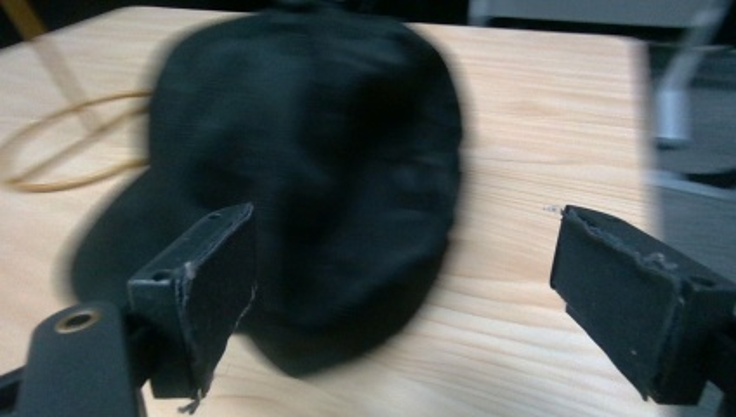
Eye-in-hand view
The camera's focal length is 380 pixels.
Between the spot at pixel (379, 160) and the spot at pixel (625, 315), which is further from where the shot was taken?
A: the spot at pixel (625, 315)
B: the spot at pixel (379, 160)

B

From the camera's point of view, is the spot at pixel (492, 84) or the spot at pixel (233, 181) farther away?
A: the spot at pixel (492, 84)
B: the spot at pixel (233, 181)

A

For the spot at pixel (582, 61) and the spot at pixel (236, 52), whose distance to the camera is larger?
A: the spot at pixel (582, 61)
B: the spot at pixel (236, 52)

A

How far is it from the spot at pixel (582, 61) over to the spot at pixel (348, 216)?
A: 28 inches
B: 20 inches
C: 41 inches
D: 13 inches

D

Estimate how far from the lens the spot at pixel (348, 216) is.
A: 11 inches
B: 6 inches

B

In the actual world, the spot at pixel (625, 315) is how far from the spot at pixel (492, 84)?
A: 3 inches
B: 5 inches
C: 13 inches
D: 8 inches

C

